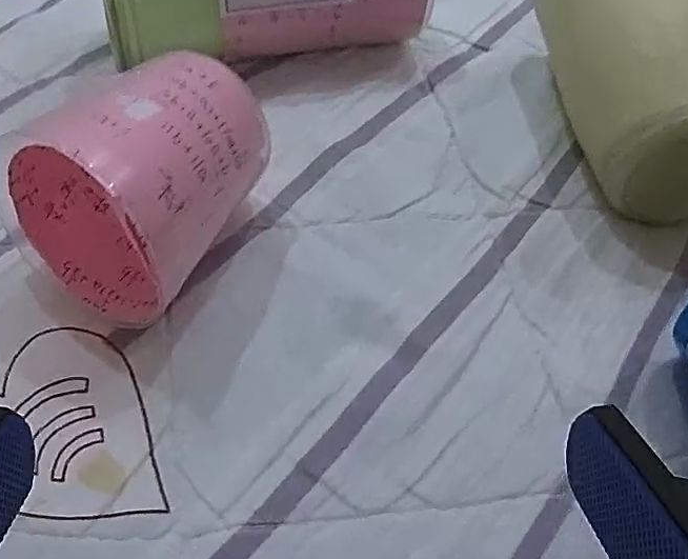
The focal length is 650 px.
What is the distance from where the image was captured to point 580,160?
0.788 ft

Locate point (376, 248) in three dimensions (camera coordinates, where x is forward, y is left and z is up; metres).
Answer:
(0.209, -0.010, 0.010)

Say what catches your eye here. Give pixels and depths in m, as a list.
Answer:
- pink container [130,181]: 0.148 m

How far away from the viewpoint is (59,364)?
6.94 inches

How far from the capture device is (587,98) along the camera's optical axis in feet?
0.695

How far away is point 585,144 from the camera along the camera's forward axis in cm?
22.0

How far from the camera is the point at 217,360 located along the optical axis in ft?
0.597

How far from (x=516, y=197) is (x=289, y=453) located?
0.122 meters

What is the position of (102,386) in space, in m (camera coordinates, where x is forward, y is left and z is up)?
(0.174, 0.068, -0.031)

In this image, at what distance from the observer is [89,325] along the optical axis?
18.5 cm

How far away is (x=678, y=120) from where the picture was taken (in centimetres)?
18.2

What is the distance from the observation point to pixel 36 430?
0.164m

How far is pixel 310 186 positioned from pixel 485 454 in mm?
109

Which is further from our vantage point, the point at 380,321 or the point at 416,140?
the point at 416,140

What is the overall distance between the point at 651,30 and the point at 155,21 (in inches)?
7.10

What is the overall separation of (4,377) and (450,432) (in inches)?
5.08

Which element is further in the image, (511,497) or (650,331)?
(650,331)

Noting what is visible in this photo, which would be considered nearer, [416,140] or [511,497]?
[511,497]
